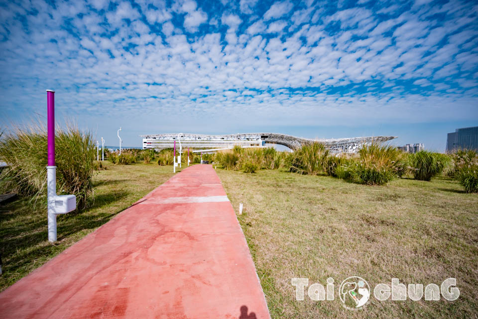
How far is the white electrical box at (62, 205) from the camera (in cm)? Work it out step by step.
Endpoints: (52, 204), (76, 204)
Actual span ≈ 33.3 cm
Span in pixels = 76 - 52 = 24 px
Focal length ≈ 190 px
Depth = focal length · actual span / span in pixels = 190 · 33.3 / 24 = 263.6 cm
